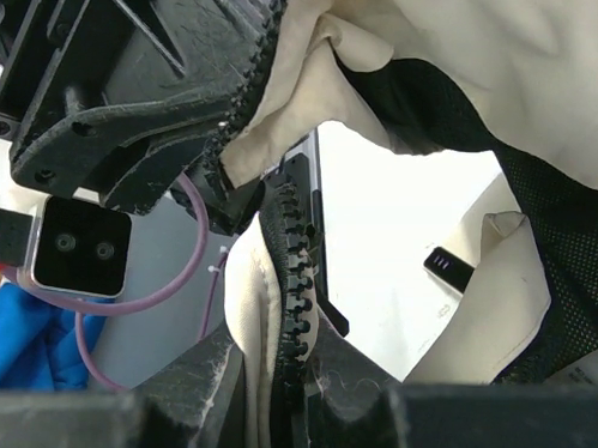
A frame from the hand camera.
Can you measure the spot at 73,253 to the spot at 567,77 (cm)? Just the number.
19.5

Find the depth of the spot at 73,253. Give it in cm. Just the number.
22.2

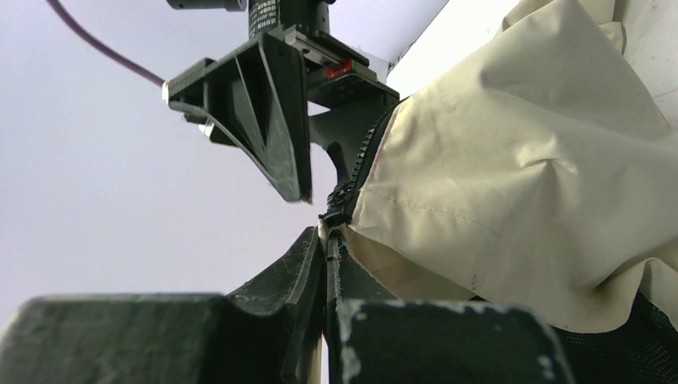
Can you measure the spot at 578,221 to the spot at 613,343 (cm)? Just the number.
9.5

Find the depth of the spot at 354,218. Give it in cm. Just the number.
14.1

